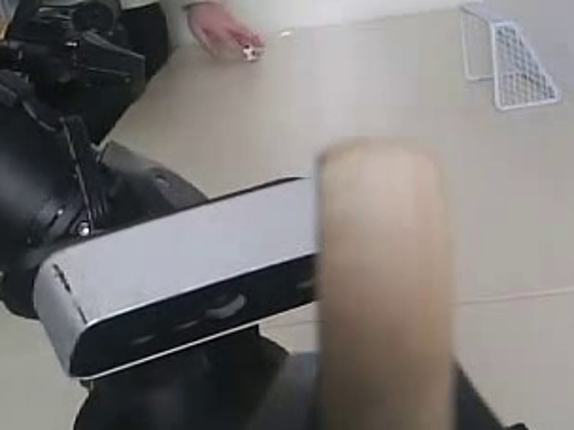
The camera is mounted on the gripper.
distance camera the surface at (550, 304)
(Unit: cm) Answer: Its depth is about 74.3cm.
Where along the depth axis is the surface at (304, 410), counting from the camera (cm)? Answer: The camera is 10.0cm from the surface at (304, 410).
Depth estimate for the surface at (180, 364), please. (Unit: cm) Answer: The camera is 25.6cm from the surface at (180, 364).
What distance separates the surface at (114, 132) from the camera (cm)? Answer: It's roughly 146.2cm from the lens.
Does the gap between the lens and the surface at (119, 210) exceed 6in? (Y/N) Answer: Y.
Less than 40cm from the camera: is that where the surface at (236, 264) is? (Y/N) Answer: Y.
